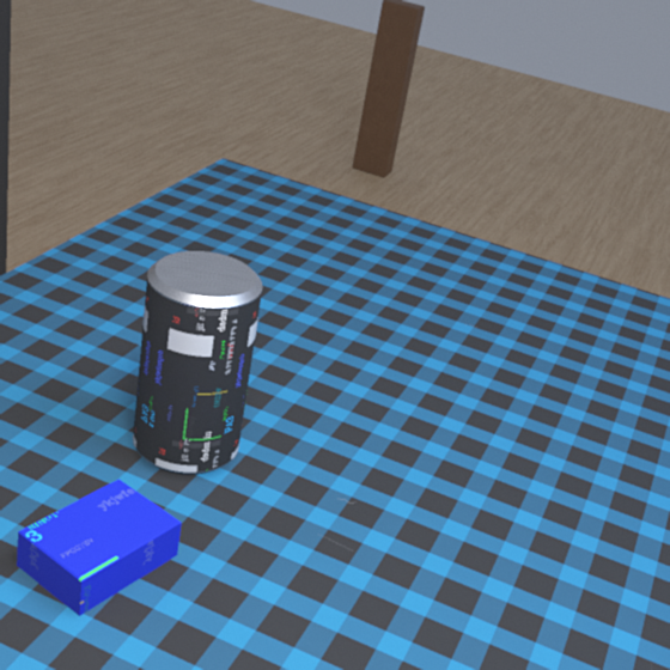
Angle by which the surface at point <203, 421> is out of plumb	0 degrees
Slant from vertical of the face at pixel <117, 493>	90 degrees
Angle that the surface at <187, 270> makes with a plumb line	90 degrees
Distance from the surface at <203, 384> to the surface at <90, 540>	112 mm
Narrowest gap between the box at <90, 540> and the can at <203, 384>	45 mm
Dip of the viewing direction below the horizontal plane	29 degrees
